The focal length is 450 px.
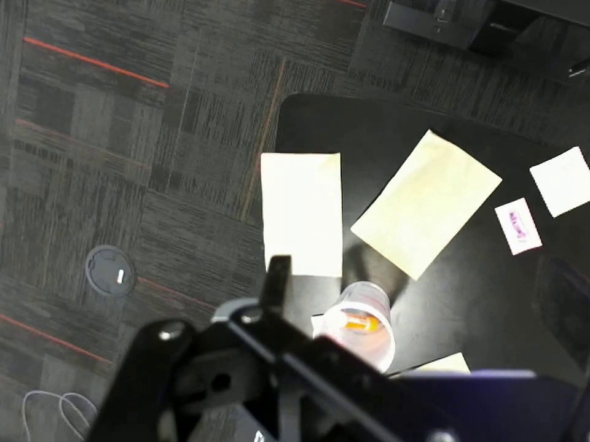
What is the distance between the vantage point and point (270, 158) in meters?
0.586

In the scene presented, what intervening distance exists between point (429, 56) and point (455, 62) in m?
0.077

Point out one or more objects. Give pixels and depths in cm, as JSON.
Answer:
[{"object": "orange marker", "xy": [360, 323], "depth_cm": 53.1}]

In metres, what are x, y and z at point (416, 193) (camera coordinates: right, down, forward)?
(0.151, -0.035, 0.549)

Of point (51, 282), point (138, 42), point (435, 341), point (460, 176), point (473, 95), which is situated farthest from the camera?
point (51, 282)

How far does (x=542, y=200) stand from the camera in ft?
1.686

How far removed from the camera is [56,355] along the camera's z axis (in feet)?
6.573

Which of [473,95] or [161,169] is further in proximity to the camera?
[161,169]

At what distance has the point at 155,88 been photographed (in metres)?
1.621

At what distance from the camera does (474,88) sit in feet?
4.332

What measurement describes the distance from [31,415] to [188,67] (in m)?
1.714

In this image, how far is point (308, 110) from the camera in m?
0.564

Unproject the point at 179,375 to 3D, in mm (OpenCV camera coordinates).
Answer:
(-25, 33, 100)

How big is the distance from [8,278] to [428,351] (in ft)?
6.381

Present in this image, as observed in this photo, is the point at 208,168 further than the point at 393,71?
Yes

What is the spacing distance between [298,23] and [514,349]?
1.209m

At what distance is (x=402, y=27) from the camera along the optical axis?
50.83 inches

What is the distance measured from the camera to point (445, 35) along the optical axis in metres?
1.260
